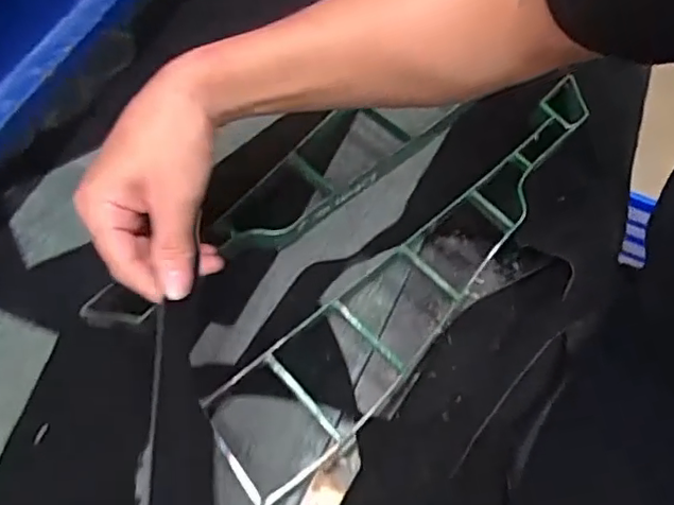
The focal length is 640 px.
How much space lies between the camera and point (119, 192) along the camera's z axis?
14.61 inches

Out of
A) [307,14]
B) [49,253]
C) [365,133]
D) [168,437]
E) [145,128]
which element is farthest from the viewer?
[365,133]

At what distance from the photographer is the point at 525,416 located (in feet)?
1.639

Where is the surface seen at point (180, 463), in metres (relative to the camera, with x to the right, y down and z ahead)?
(-0.120, 0.162, 0.490)

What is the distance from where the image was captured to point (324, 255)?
1.875 ft

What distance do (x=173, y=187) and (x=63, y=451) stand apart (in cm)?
24.2

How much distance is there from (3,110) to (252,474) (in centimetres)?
33.7

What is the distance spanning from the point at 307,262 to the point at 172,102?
0.230 m

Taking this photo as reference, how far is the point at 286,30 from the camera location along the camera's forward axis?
1.327 ft

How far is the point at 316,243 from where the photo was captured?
0.572 metres

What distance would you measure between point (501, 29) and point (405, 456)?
323 mm

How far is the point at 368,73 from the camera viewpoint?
1.375 ft

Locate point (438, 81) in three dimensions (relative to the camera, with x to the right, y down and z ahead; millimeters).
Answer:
(68, -114, 432)

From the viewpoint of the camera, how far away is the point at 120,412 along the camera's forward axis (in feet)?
1.642

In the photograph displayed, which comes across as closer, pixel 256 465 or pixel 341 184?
pixel 256 465

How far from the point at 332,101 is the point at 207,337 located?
0.219 meters

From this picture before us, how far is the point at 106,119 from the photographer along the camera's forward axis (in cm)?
64.6

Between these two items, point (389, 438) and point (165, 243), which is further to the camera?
point (389, 438)

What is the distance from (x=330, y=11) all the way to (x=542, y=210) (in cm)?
28.4

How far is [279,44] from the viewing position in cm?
40.4

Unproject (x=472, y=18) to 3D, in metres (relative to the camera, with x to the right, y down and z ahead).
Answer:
(0.086, -0.148, 0.410)

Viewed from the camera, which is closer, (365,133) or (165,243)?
(165,243)

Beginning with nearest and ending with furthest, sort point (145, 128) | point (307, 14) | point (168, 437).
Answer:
1. point (145, 128)
2. point (307, 14)
3. point (168, 437)
